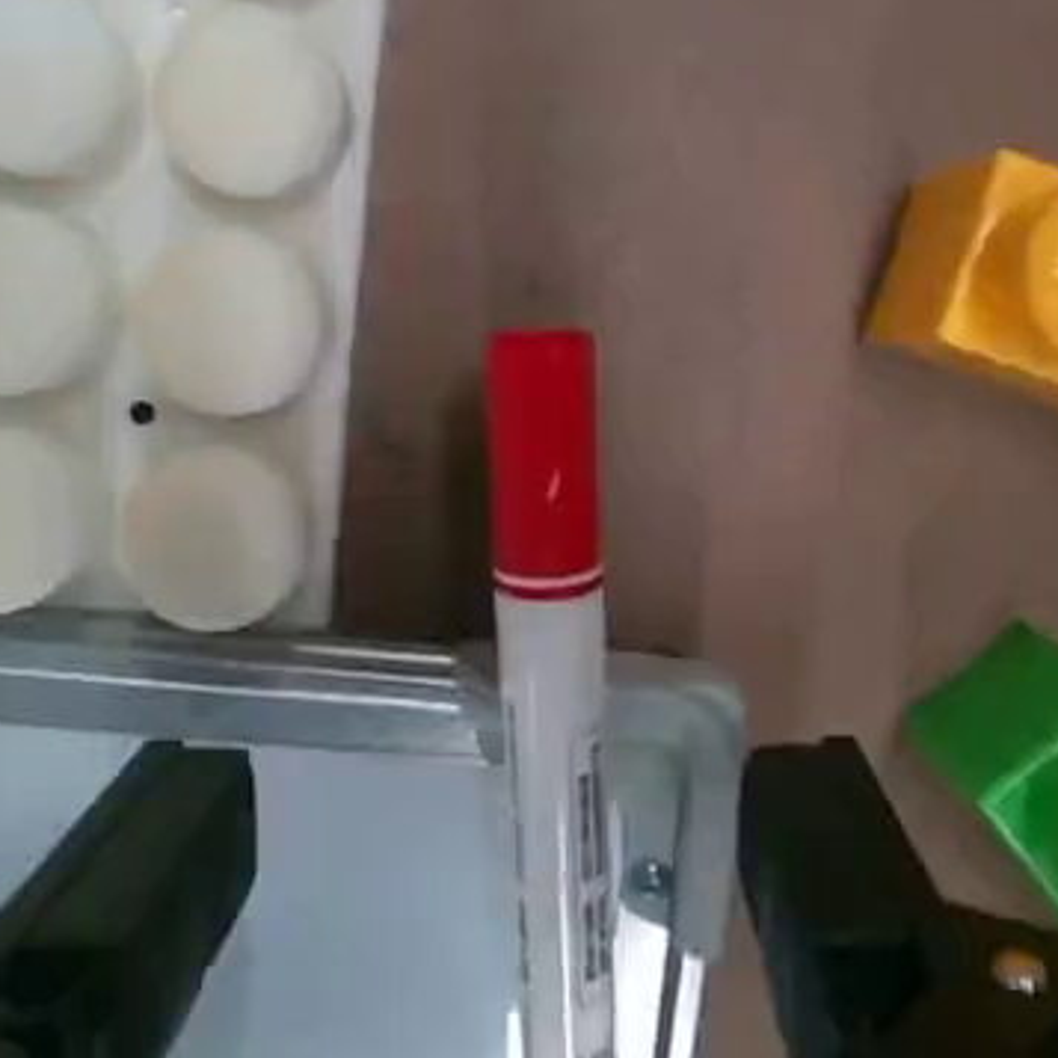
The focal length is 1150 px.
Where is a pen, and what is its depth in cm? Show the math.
Pixel: (540, 573)
Opposite edges: (504, 720), (599, 717)
Size in pixels = √((599 − 504)² + (720 − 717)²) = 95 px
Real size ≈ 1.4 cm
Distance = focal length × real size ÷ size in pixels = 1150 × 1.4 ÷ 95 = 16.9 cm
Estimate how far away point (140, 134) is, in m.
0.17
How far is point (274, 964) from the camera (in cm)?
18.2
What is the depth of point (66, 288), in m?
0.16
